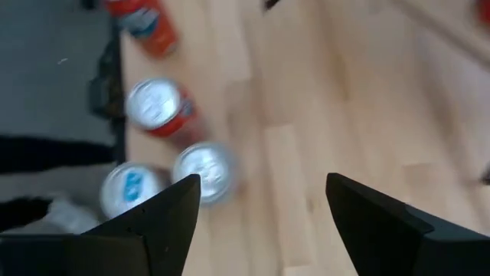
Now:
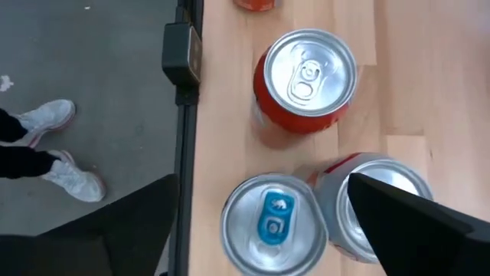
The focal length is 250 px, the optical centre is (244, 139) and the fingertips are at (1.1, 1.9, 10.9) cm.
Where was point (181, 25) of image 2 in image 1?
[97, 84]
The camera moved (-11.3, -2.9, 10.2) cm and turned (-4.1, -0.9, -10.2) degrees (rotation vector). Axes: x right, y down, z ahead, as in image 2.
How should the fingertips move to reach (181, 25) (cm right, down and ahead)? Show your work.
Match in image 1: (97, 84)
Lens distortion: small
With the camera's turn undone = (97, 84) rotated by (4.1, 0.9, 10.2) degrees = (113, 40)
Shift in x = 113 − 181 = -68 px
Pixels from centre = 113 − 244 = -131 px
Depth = (focal length × move right − pixels from centre × move ahead) ÷ shift = (250 × (-11.3) − (-131) × 10.2) ÷ (-68) = (-2825 − (-1336.2)) ÷ (-68) = -1488.8 ÷ (-68) = 21.9 cm
Right of the camera = (x − centre x) × depth ÷ focal length = (181 − 244) × 21.9 ÷ 250 = -5.5 cm
Down from the camera = (y − centre y) × depth ÷ focal length = (25 − 139) × 21.9 ÷ 250 = -10.0 cm
From the fingertips = (right, down, depth) − fingertips = (-5.5, -10.0, 21.9) − (1.1, 1.9, 10.9) = (-6.6, -11.9, 11.0) cm
If I closed now, would that point be between the fingertips? no
